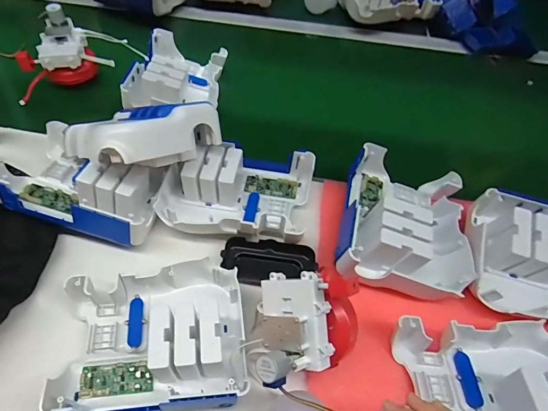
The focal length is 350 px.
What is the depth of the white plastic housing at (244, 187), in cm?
45.7
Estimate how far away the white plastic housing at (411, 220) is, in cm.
42.1
